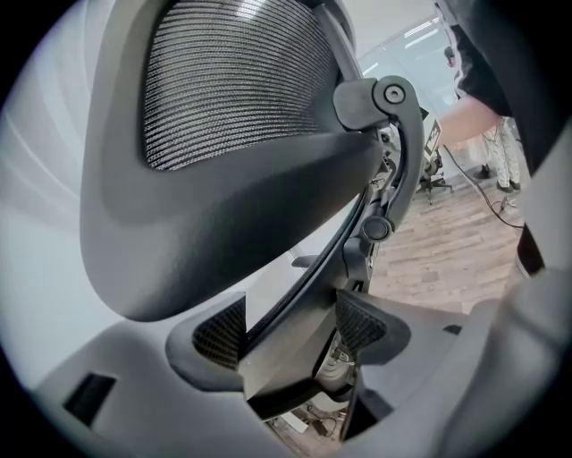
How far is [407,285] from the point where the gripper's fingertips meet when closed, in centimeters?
125.7

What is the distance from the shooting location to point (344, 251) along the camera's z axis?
11.5 centimetres

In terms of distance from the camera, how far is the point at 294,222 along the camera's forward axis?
0.297ft

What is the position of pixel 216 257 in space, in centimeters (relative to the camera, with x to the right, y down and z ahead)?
(-3.8, 1.6, 6.6)

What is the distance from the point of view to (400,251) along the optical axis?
1154mm

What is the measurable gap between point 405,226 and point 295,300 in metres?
1.974

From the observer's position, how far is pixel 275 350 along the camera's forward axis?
0.253ft

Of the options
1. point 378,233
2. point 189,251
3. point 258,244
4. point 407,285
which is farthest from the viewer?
point 407,285

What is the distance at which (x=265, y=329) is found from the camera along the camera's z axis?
0.251 ft

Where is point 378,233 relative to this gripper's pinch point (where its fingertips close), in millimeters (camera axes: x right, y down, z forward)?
(80, -48, 7)

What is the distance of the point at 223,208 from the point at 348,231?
106 millimetres

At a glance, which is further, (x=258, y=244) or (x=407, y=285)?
(x=407, y=285)

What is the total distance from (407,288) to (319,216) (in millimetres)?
1259

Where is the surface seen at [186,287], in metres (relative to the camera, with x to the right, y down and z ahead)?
(-0.053, 0.031, 0.058)

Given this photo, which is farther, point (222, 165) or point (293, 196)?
point (293, 196)

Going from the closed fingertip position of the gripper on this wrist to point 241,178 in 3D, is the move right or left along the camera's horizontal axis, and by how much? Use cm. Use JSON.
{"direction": "left", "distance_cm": 3.4}

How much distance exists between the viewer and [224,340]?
2.70 inches

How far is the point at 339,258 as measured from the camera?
11.0 cm

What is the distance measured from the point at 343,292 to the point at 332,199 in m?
0.077

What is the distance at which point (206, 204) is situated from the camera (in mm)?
63

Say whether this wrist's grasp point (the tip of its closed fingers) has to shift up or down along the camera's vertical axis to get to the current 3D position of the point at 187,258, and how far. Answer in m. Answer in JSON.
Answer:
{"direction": "up", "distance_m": 0.038}

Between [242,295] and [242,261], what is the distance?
0.125ft

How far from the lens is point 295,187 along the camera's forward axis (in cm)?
8.8

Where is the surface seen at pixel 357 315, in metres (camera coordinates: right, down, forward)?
(0.047, 0.059, 0.076)

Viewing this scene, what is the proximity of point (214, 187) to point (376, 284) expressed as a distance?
1374mm

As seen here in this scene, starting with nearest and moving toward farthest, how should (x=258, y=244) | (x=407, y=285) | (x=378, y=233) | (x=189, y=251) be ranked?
1. (x=189, y=251)
2. (x=258, y=244)
3. (x=378, y=233)
4. (x=407, y=285)
